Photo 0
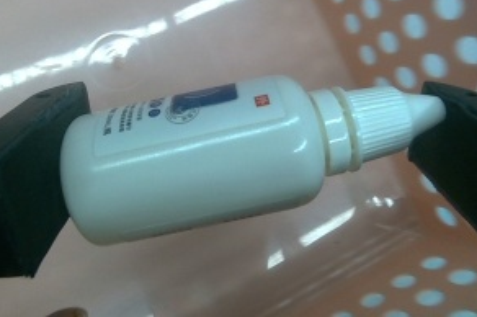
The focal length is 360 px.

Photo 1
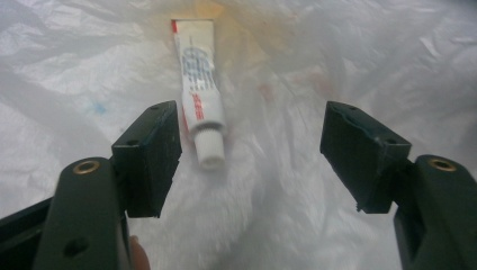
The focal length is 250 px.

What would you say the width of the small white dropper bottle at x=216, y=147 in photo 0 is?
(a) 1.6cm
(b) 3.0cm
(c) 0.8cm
b
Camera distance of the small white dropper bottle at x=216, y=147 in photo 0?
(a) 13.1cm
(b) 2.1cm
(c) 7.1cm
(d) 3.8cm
c
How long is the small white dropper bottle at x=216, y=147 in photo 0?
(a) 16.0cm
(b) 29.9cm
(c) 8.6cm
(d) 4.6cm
c
